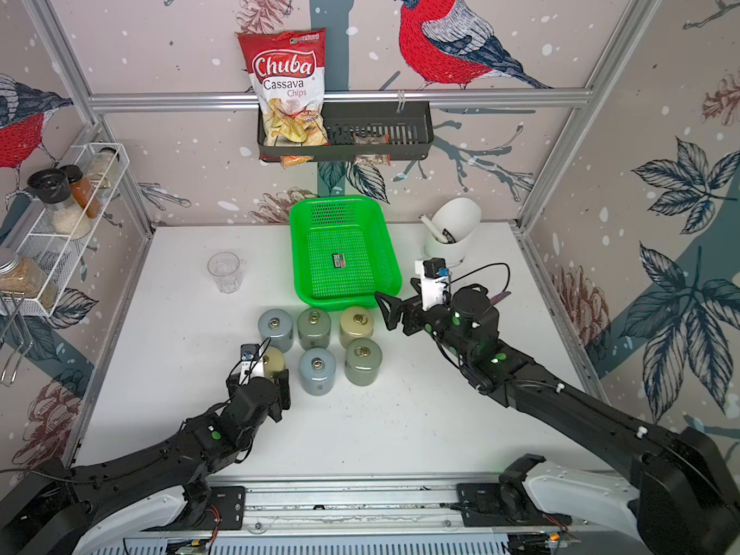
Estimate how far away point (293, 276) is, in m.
0.99
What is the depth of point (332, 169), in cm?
114.8
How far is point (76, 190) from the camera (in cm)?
75.6
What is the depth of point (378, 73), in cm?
93.8
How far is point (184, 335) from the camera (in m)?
0.98
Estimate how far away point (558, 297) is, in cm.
110.9
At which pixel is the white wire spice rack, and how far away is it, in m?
(46, 251), 0.756 m
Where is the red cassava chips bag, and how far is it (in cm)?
(288, 77), 83.1 cm
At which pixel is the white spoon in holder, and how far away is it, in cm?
(446, 235), 113.5 cm
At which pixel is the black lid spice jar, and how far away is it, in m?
(52, 185), 0.694 m
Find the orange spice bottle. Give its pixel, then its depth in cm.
(82, 190), 76.6 cm
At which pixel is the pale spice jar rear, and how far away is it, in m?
(104, 165), 0.861 m
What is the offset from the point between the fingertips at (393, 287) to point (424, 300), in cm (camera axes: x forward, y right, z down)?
-10.0, 3.7, 1.6
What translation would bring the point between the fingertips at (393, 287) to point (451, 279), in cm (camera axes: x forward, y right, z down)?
-13.6, 7.2, -2.4
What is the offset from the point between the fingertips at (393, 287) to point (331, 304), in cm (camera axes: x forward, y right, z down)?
12.7, -12.0, 5.1
